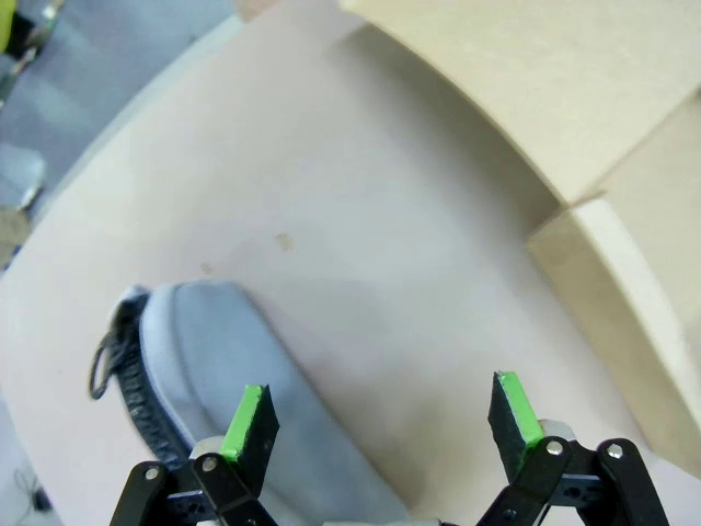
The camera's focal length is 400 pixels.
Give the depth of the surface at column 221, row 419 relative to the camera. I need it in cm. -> Around 17.6 centimetres.
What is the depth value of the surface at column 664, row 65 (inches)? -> Around 5.9 inches.
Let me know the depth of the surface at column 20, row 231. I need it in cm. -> Around 131.7 centimetres.
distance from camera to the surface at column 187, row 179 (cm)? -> Around 28.5 centimetres.
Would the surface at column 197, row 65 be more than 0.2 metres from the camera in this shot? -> Yep.
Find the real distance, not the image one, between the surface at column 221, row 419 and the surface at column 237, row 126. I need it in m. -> Around 0.213 metres.
